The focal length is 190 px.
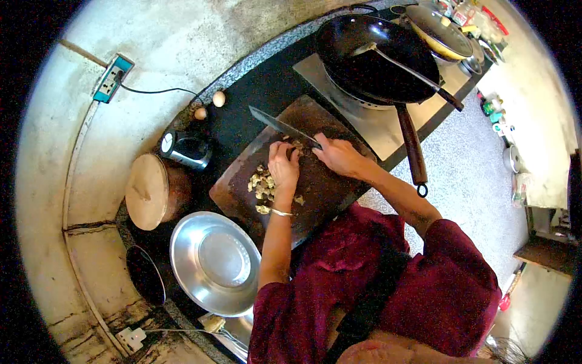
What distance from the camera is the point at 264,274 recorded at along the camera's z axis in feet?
1.194

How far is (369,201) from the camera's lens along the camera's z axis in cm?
133.8

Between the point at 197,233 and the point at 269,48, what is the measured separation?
66.8 cm

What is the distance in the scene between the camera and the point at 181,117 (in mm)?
505

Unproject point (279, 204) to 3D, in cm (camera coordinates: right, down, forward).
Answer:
(-4.7, 2.4, 42.7)

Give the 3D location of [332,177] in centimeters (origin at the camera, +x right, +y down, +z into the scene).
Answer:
(8.7, -4.6, 49.1)

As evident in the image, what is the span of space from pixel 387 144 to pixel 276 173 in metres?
0.483

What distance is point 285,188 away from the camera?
43.1 centimetres

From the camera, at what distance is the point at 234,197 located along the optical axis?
526 mm

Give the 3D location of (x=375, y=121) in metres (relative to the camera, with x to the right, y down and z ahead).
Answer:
(0.295, -0.286, 0.644)

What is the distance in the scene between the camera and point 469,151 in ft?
3.915

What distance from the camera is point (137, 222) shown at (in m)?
0.445

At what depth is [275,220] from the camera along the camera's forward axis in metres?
0.408

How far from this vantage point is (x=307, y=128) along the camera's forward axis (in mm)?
493
